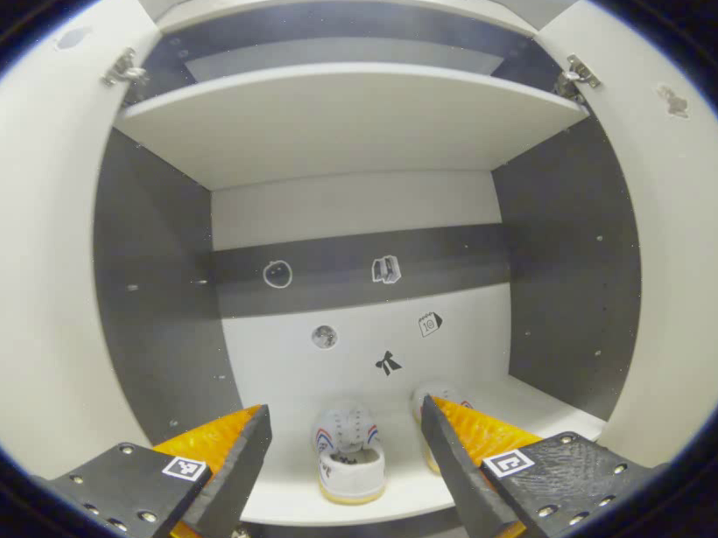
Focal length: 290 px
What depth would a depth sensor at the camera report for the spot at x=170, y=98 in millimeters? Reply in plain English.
Roughly 168 millimeters from the viewpoint.
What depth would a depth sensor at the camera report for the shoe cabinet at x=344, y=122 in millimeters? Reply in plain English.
Around 287 millimeters.
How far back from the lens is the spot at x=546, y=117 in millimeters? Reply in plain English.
Approximately 253 millimeters.
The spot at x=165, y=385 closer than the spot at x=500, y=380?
yes
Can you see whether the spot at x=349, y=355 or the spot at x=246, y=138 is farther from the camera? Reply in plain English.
I think the spot at x=349, y=355.
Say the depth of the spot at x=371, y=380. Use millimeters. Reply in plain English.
The depth is 449 millimeters.
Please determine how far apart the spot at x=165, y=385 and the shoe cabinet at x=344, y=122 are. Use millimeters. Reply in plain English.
Best guess: 390 millimeters.
